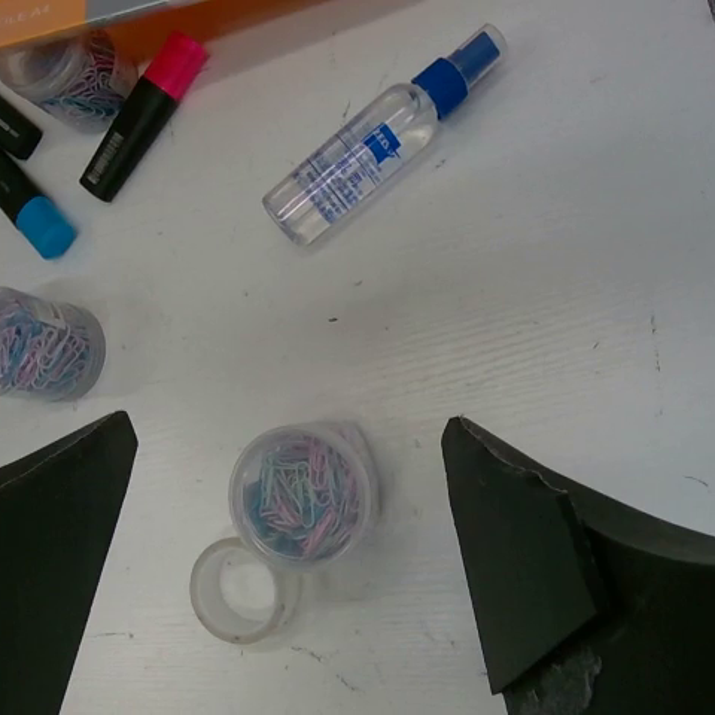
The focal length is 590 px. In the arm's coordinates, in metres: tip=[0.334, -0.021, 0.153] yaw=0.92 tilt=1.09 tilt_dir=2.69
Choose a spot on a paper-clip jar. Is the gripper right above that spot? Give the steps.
Paper-clip jar: at (300, 492)
Spot straight below the gripper: (400, 448)
Error right in the picture ≈ -0.030 m
Error up in the picture ≈ -0.019 m
Picture right, in the arm's axes = (cos(yaw), sin(yaw)) = (cos(0.92), sin(0.92)) = (0.606, 0.796)
Picture up, in the arm's axes = (-sin(yaw), cos(yaw)) = (-0.796, 0.606)
Move = error right × picture right + error up × picture up = -0.030 × (0.606, 0.796) + (-0.019) × (-0.796, 0.606) = (-0.003, -0.035) m
New position = tip + move = (0.334, -0.021) + (-0.003, -0.035) = (0.331, -0.056) m
Distance to move = √((-0.003)² + (-0.035)²) = 0.035 m
Lined up (within 0.02 m)? 0.035 ≥ 0.02, so no
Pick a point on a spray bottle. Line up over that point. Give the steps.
Spray bottle: at (379, 137)
Spot straight below the gripper: (400, 448)
Error right in the picture ≈ 0.000 m
Error up in the picture ≈ 0.140 m
Picture right, in the arm's axes = (cos(yaw), sin(yaw)) = (cos(0.92), sin(0.92)) = (0.606, 0.796)
Picture up, in the arm's axes = (-sin(yaw), cos(yaw)) = (-0.796, 0.606)
Move = error right × picture right + error up × picture up = 0.000 × (0.606, 0.796) + 0.140 × (-0.796, 0.606) = (-0.111, 0.085) m
New position = tip + move = (0.334, -0.021) + (-0.111, 0.085) = (0.223, 0.064) m
Distance to move = √((-0.111)² + 0.085²) = 0.140 m
Lined up before the move (within 0.02 m)? 0.140 ≥ 0.02, so no
